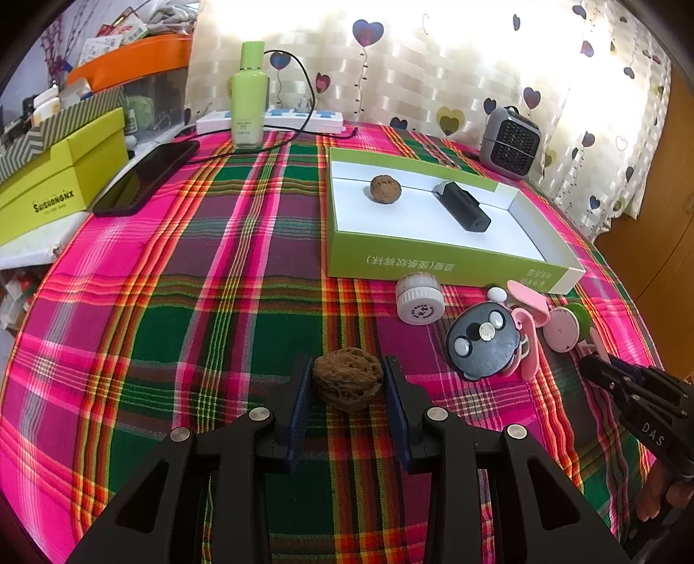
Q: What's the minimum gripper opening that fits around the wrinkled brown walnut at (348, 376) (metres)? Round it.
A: 0.03 m.
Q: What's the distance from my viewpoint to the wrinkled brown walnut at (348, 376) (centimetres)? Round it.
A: 10 cm.
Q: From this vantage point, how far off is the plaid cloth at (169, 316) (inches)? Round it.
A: 5 in.
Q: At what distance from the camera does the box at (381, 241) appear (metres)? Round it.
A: 0.15 m.
